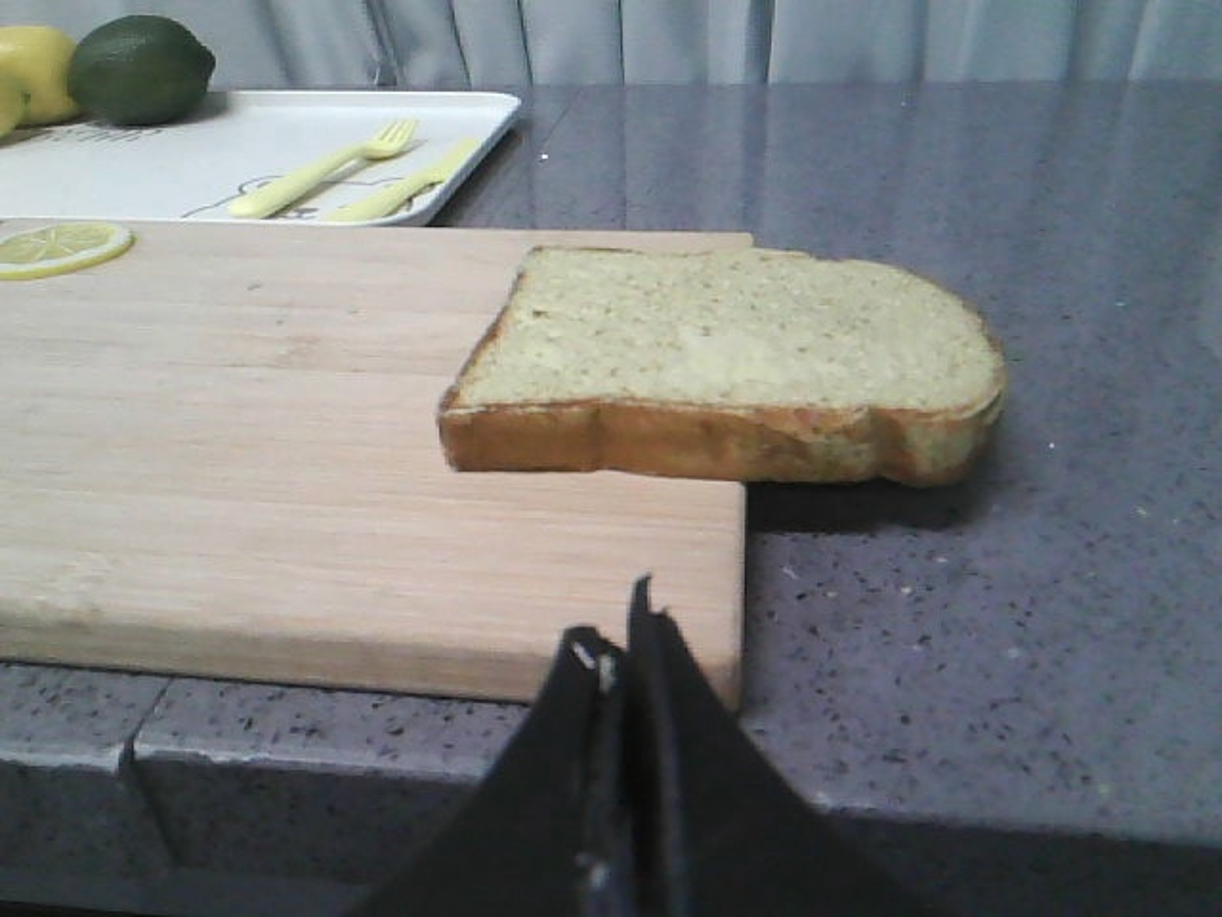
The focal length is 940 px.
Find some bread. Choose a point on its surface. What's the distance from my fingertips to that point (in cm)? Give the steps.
Where the fingertips would meet: pixel (628, 694), depth ≈ 11.7 cm
Bread: pixel (736, 363), depth ≈ 25.1 cm
Forward = object depth - fingertip depth = 25.1 - 11.7 = 13.4 cm
Right of the fingertips ≈ 3.2 cm
Down from the fingertips ≈ -5.1 cm
Distance = √(forward² + right² + down²) = √(13.4² + 3.2² + (-5.1)²) = 14.7 cm
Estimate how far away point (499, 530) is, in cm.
22.1
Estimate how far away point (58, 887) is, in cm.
20.6
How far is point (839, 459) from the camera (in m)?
0.230
